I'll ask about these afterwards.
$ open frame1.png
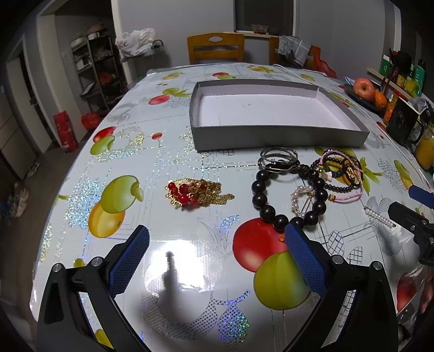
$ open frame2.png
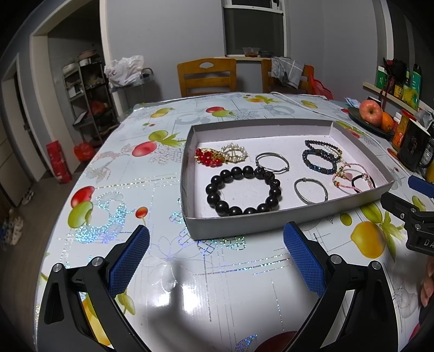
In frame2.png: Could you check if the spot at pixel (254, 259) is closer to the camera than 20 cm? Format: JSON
{"value": true}
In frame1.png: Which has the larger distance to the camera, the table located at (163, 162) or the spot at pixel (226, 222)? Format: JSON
{"value": "table located at (163, 162)"}
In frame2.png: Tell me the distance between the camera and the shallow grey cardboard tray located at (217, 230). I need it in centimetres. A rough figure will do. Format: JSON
{"value_cm": 14}
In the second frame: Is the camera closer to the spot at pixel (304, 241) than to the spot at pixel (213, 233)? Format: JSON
{"value": true}
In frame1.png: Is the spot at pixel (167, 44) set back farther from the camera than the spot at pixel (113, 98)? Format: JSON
{"value": false}
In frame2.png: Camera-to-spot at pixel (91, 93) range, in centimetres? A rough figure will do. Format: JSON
{"value_cm": 158}
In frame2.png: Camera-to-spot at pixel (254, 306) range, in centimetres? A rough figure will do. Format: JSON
{"value_cm": 10}
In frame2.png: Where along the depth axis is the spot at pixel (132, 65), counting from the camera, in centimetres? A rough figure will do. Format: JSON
{"value_cm": 80}
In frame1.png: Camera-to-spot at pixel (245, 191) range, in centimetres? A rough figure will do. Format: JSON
{"value_cm": 17}
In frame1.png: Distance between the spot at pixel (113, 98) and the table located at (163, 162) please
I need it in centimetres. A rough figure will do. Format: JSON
{"value_cm": 257}
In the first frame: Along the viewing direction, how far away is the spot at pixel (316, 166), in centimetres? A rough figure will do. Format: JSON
{"value_cm": 18}
